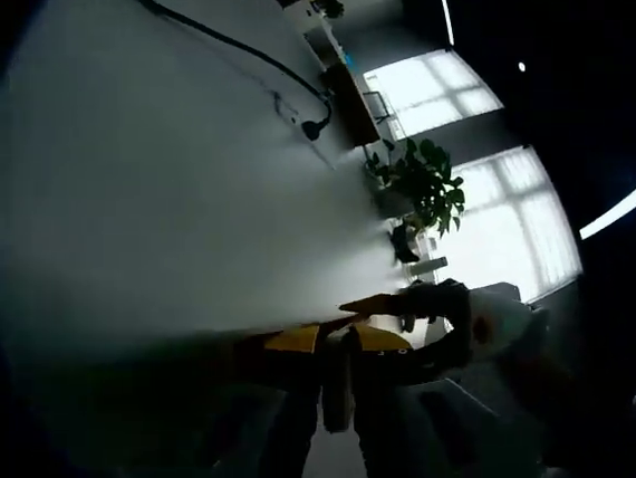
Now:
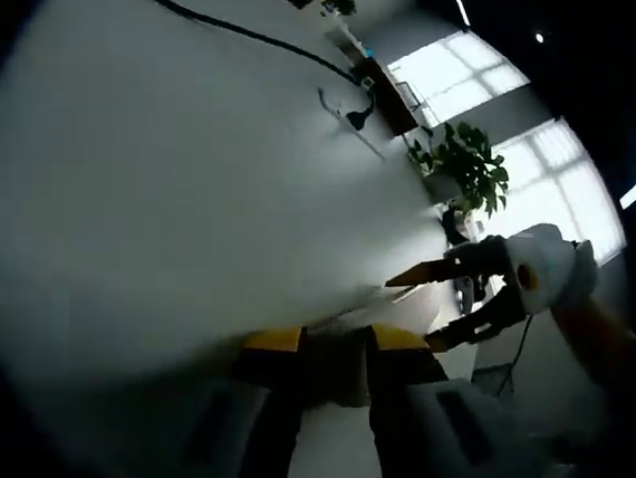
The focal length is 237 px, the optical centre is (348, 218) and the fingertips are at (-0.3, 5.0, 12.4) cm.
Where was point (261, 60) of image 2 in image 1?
[220, 63]
